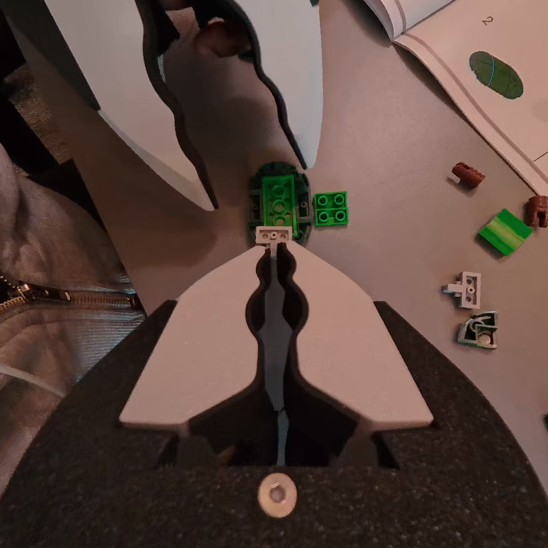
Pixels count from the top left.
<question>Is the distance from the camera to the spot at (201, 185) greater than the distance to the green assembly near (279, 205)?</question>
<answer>no</answer>
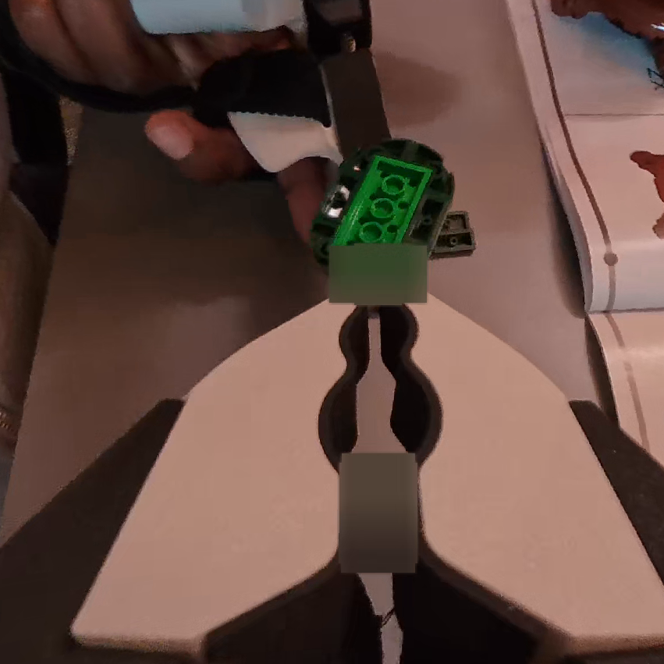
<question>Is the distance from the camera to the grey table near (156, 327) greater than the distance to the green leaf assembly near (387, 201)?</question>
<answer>yes</answer>
